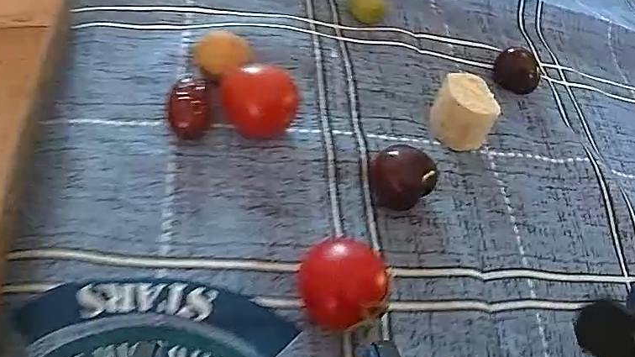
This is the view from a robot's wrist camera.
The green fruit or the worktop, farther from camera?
the green fruit
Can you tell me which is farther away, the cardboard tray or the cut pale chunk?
the cut pale chunk
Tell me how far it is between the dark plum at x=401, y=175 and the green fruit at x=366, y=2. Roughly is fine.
0.13 metres
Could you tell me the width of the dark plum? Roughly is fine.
0.03 metres
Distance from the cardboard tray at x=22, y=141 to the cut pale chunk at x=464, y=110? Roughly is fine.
0.19 metres
